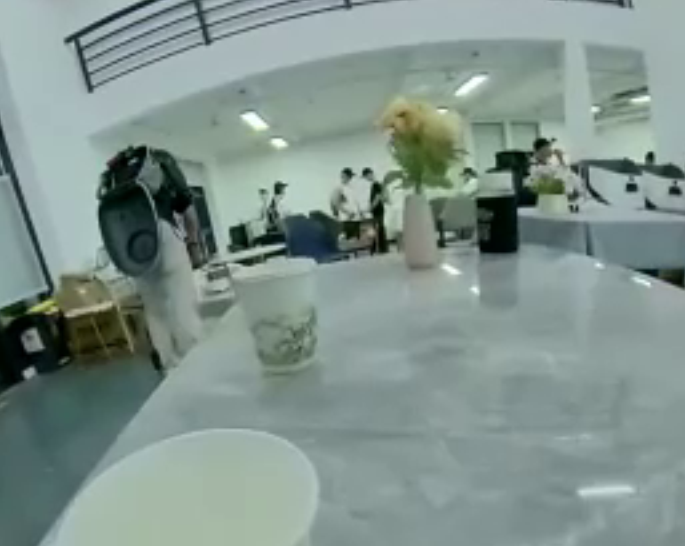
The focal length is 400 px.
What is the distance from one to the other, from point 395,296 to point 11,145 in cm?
443.7

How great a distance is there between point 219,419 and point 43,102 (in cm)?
492.3

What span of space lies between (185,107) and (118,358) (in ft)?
10.503

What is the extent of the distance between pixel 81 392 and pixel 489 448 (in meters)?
2.960

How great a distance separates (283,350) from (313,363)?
3.8 centimetres

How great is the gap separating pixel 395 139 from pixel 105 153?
508.0 centimetres

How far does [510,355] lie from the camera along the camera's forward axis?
0.349 metres

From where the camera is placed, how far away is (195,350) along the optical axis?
0.452 metres

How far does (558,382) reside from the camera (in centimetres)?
29.3

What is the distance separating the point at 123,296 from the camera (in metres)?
3.361

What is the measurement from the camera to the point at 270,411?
28.0 centimetres

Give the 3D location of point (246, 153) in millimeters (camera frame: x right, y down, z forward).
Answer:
(-1320, -1808, 6165)

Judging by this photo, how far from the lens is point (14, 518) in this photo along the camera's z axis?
104.1 cm

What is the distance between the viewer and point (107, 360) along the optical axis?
10.030 ft

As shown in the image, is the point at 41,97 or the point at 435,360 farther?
the point at 41,97

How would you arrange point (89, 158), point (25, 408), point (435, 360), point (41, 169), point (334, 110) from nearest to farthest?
point (435, 360) → point (25, 408) → point (41, 169) → point (89, 158) → point (334, 110)

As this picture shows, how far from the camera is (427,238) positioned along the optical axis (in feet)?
2.511

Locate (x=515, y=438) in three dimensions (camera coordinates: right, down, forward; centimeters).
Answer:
(10.5, 8.7, 22.7)

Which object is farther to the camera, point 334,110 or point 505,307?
point 334,110

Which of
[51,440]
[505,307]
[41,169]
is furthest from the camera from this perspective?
[41,169]

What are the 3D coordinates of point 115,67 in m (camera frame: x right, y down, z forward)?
(-2.388, -2.603, 4.414)

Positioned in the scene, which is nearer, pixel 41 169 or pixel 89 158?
pixel 41 169

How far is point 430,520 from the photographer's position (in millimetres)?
164
